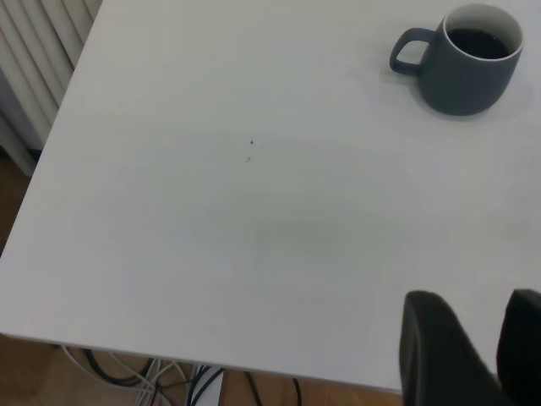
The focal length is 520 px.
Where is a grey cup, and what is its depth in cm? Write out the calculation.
Pixel: (461, 84)
Edges: (437, 29), (503, 92)
Size in pixels = √((503 - 437)² + (92 - 29)²) = 91 px
Actual size ≈ 10.0 cm
Depth = focal length × actual size / size in pixels = 520 × 10.0 / 91 = 57.1 cm
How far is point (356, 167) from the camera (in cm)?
55.0
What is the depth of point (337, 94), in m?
0.594
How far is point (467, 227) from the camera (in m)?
0.518
